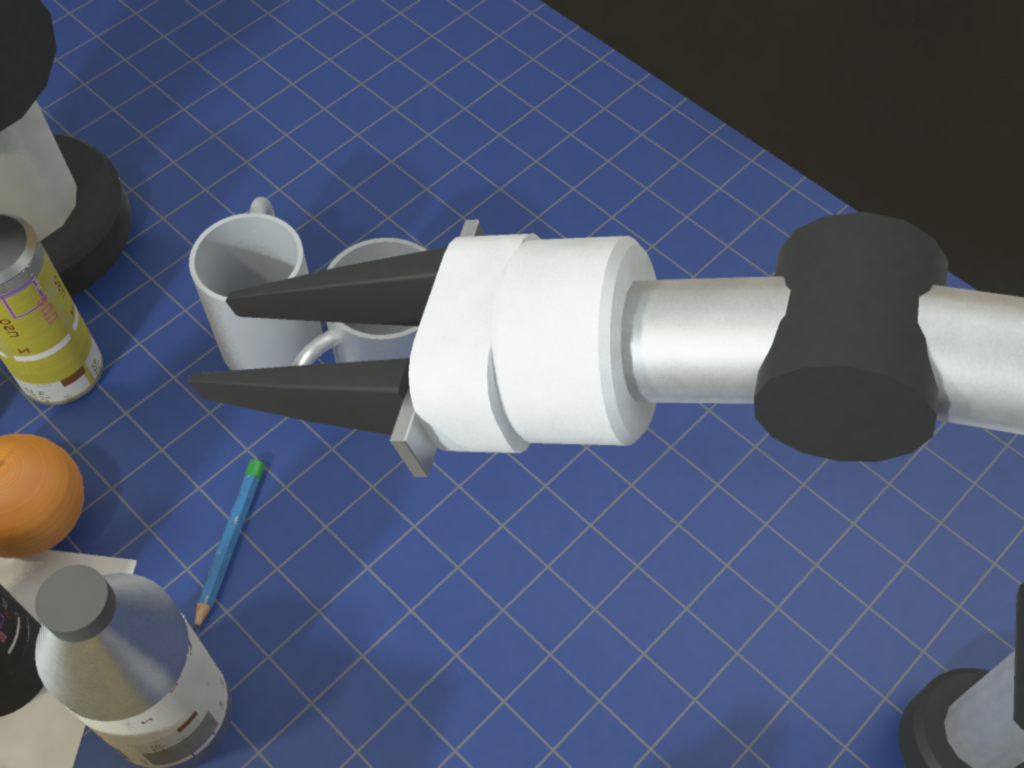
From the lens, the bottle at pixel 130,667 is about 509 millimetres away.
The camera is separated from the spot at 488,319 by 381 millimetres.
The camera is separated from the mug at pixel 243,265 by 739 millimetres.
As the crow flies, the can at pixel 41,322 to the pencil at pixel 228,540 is 166 millimetres.
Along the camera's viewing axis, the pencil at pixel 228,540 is 678 millimetres out.
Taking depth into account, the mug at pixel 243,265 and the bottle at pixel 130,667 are 306 millimetres apart.
